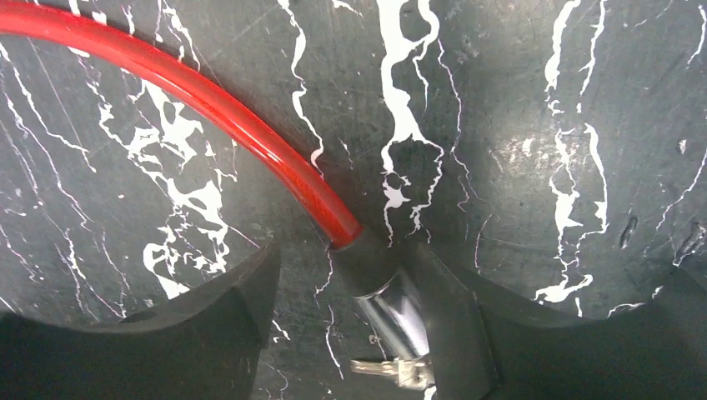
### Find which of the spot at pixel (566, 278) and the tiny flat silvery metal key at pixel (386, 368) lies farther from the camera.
The tiny flat silvery metal key at pixel (386, 368)

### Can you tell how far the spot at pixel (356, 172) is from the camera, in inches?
5.8 inches

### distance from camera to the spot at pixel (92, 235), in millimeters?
196 millimeters

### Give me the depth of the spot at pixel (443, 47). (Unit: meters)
0.122 meters

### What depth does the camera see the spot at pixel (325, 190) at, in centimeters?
14.6 centimeters

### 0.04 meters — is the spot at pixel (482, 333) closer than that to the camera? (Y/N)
N

